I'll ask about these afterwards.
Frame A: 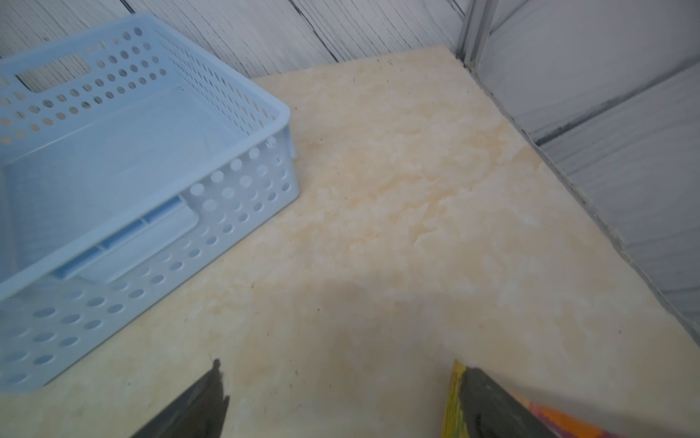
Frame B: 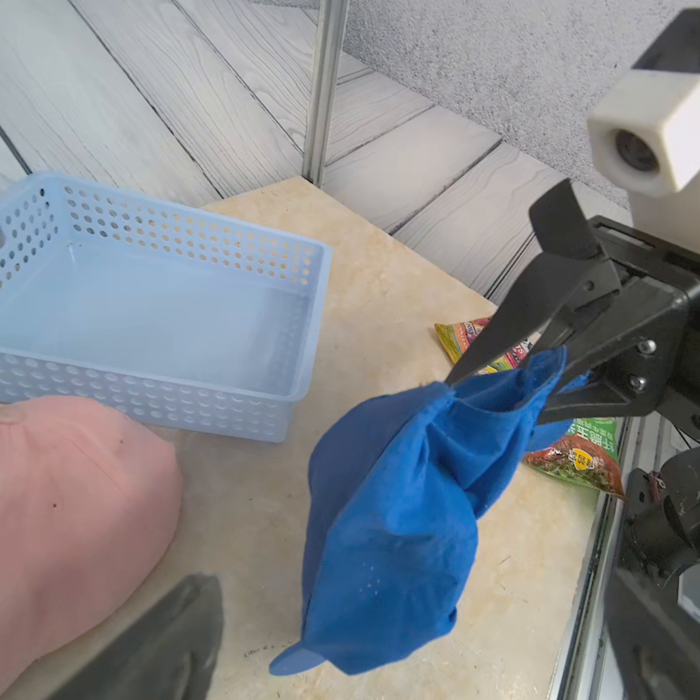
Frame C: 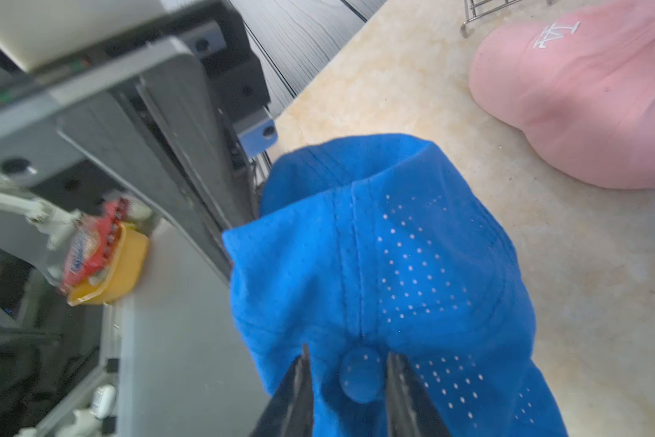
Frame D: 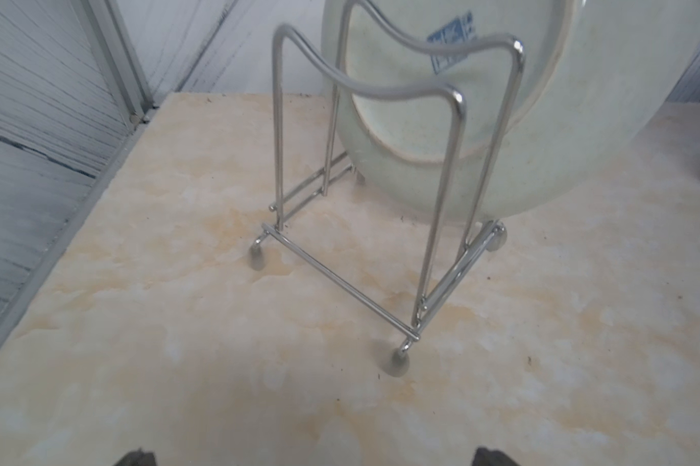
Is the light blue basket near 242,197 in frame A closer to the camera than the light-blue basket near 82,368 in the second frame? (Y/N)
Y
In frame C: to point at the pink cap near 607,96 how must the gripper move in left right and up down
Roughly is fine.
right: 23 cm, up: 4 cm
